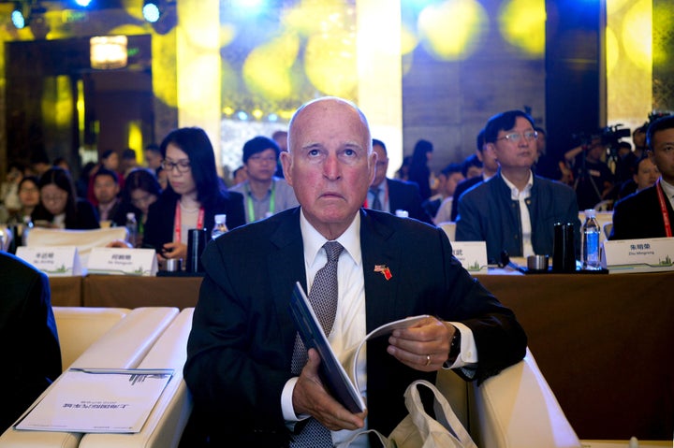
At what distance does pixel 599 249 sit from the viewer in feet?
9.92

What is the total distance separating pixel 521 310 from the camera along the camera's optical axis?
108 inches

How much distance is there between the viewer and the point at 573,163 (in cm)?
782

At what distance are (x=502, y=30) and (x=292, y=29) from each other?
2.66m

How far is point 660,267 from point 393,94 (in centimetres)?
645

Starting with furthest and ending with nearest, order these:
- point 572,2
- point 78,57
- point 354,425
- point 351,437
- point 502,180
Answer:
point 78,57, point 572,2, point 502,180, point 351,437, point 354,425

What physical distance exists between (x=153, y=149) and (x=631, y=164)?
5568 mm

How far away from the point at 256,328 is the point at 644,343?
1.60 meters

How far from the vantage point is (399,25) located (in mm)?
8828

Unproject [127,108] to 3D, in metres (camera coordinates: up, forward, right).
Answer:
(2.23, 13.52, -4.06)

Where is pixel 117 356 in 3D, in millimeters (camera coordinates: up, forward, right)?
(-345, 1812, -570)

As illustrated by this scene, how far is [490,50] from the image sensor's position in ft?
28.8

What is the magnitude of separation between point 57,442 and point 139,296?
1635mm

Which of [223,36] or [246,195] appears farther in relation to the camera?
[223,36]

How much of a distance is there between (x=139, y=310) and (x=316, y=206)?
2.51ft

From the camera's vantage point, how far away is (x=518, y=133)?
3816 millimetres

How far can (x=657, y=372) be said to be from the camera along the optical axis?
2623mm

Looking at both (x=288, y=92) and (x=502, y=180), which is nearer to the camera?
(x=502, y=180)

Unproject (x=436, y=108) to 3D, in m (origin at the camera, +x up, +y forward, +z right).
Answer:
(1.48, 8.91, 1.27)

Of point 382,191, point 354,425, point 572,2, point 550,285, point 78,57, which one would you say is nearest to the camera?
point 354,425

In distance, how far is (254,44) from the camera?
9.09m

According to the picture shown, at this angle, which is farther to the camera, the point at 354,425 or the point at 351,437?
the point at 351,437

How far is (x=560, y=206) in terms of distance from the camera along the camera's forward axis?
3.69 meters
